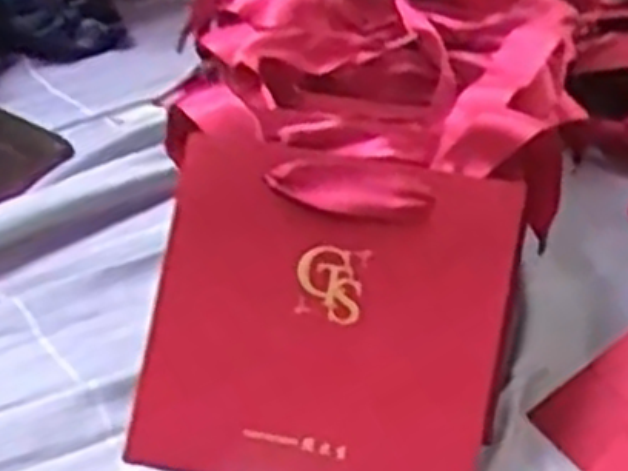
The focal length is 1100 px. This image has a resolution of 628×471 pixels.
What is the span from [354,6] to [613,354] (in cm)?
19.4

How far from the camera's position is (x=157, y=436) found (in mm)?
446

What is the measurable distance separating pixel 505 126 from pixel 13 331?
9.17 inches

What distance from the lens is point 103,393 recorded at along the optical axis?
1.533 ft

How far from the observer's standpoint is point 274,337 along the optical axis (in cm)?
45.7

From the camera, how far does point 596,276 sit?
23.43 inches

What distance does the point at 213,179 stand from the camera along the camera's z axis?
468 millimetres

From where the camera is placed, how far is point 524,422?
489 millimetres

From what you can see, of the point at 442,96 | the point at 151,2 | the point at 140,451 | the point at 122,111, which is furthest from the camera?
the point at 151,2

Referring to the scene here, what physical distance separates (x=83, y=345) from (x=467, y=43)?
8.80 inches

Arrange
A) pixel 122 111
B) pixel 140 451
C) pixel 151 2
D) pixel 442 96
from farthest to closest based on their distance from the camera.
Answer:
pixel 151 2, pixel 122 111, pixel 442 96, pixel 140 451

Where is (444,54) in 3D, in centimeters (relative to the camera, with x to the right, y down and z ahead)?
(5.6, -7.8, 49.8)

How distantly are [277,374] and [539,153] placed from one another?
0.138m

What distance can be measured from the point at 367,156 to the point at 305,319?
0.074 metres

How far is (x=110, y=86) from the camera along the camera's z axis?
0.677m

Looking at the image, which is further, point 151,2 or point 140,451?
point 151,2

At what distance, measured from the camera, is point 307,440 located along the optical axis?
0.449 m

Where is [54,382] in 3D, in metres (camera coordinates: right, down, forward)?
(-0.114, 0.065, 0.476)

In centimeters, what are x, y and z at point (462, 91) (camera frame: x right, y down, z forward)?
(6.2, -6.1, 48.8)

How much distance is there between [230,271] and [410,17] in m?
0.150

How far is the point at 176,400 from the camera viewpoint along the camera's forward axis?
1.481 feet

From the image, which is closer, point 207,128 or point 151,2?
point 207,128
